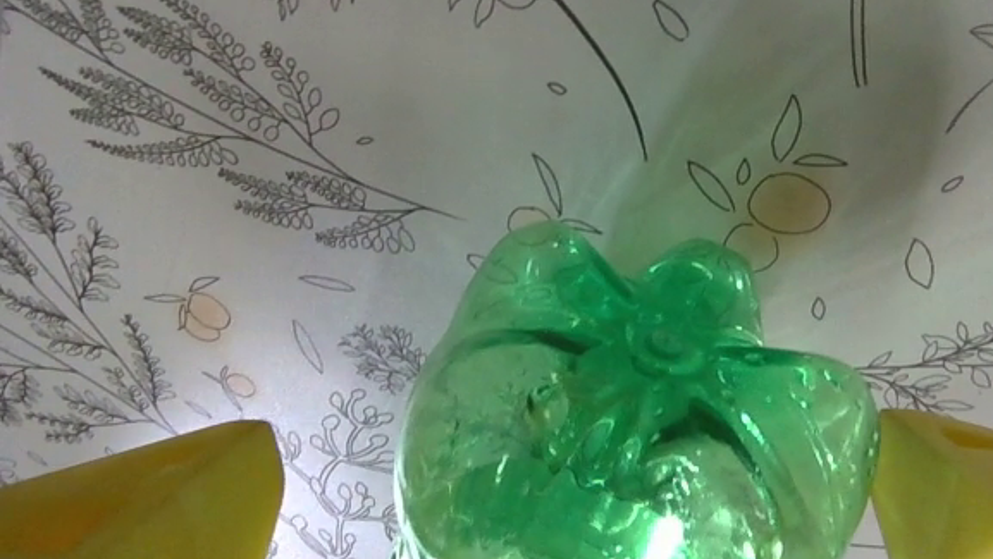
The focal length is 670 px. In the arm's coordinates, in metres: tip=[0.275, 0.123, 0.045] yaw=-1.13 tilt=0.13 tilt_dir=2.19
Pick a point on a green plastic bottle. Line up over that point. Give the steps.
Green plastic bottle: pixel (629, 461)
Where the gripper would land: (569, 449)
Error right in the picture ≈ 0.008 m
Error up in the picture ≈ 0.013 m
Picture right, in the arm's axes = (cos(yaw), sin(yaw)) = (cos(-1.13), sin(-1.13)) = (0.427, -0.904)
Picture up, in the arm's axes = (-sin(yaw), cos(yaw)) = (0.904, 0.427)
Move = error right × picture right + error up × picture up = 0.008 × (0.427, -0.904) + 0.013 × (0.904, 0.427) = (0.015, -0.002) m
New position = tip + move = (0.275, 0.123) + (0.015, -0.002) = (0.290, 0.121) m
Length of the move = √(0.015² + (-0.002)²) = 0.015 m
Lined up before the move (within 0.02 m)? 0.015 < 0.02, so yes
